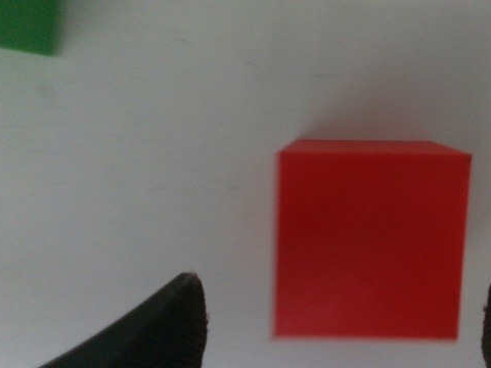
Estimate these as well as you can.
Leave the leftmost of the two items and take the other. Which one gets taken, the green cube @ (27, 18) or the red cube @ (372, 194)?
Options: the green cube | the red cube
the red cube
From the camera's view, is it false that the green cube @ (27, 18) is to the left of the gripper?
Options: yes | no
no
